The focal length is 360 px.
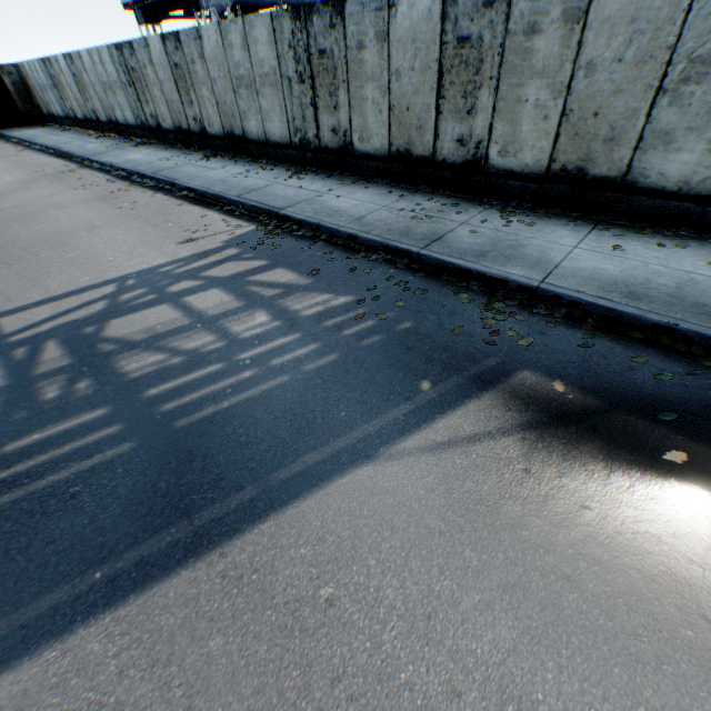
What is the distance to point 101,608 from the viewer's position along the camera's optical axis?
2391mm

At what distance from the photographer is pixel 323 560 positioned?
2531 millimetres

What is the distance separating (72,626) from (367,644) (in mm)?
1927

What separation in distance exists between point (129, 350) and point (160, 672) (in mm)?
3601

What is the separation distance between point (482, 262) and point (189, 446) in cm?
463

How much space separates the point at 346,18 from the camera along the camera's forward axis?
25.0ft

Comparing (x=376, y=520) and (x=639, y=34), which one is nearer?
(x=376, y=520)

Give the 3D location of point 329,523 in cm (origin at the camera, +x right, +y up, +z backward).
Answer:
(-20, -129, -273)

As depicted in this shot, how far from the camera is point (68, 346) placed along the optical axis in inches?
187

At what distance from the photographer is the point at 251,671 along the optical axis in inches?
82.4

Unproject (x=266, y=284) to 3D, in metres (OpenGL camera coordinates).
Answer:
(-1.43, 1.13, -5.69)

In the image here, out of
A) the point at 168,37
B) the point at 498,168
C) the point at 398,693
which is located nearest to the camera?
the point at 398,693

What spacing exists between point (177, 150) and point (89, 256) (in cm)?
977

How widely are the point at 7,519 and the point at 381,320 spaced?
4108mm

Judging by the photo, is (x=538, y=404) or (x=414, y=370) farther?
(x=414, y=370)

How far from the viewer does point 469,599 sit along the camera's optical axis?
7.54ft

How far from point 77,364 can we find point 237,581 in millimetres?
3594

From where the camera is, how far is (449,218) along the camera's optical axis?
6.85m

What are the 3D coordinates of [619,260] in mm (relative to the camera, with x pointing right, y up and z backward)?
(3836, 1381, -5168)

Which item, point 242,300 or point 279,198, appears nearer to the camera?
point 242,300

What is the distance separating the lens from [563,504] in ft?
8.93

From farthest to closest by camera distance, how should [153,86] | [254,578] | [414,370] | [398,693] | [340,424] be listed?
[153,86] → [414,370] → [340,424] → [254,578] → [398,693]

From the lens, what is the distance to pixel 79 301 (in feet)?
18.6
